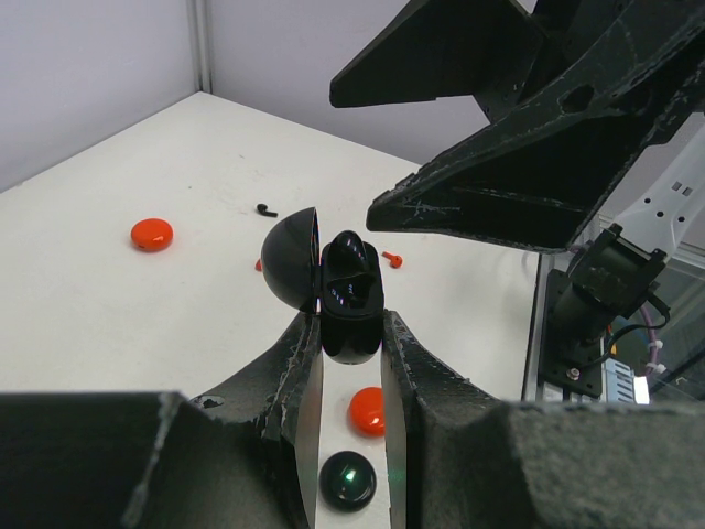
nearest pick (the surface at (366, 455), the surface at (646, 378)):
The surface at (366, 455)
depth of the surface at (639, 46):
114 millimeters
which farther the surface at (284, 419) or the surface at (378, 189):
The surface at (378, 189)
